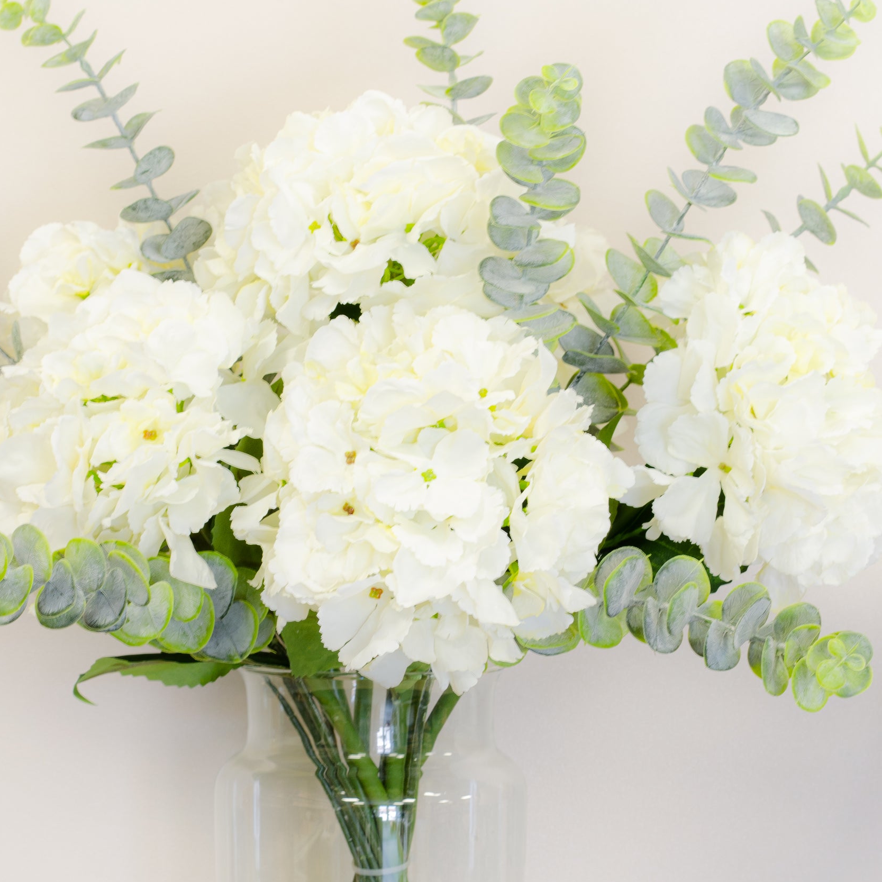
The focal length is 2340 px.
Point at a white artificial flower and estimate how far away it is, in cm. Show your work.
Position in the image: (427, 493)
Edge pixels: (402, 303), (455, 686)
Size in pixels = √((455 − 402)² + (686 − 303)²) = 387 px
Physical size ≈ 16.2 cm
Distance from the camera = focal length × physical size / size in pixels = 2340 × 16.2 / 387 = 98.0 cm
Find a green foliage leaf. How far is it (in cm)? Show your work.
Position in the image: (154, 670)
Edge pixels: (79, 677), (230, 669)
Size in pixels = √((230 − 79)² + (677 − 669)²) = 151 px
Physical size ≈ 6.9 cm
Distance from the camera = focal length × physical size / size in pixels = 2340 × 6.9 / 151 = 106.9 cm
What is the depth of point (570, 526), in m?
0.978
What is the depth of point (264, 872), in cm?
111.3
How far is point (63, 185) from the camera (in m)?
1.245
